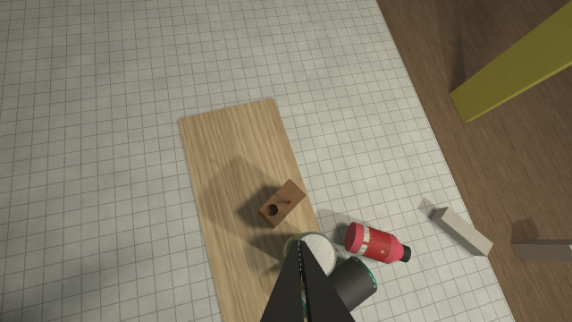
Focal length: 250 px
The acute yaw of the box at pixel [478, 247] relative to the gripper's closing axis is 40 deg.
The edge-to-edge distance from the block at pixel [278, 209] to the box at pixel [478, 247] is 10.9 inches.
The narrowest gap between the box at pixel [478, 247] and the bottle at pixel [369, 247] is 3.6 inches.
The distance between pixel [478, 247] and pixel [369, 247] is 8.9 inches.
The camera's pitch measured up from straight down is 19 deg.
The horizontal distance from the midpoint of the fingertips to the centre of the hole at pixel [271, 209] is 2.0 inches.
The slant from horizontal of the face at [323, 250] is 0 deg.
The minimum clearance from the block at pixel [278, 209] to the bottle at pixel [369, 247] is 4.1 inches.
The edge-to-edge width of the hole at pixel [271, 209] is 0.8 inches.
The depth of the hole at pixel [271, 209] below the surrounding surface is 0.9 inches.
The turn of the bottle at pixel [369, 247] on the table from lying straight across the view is 17 deg.
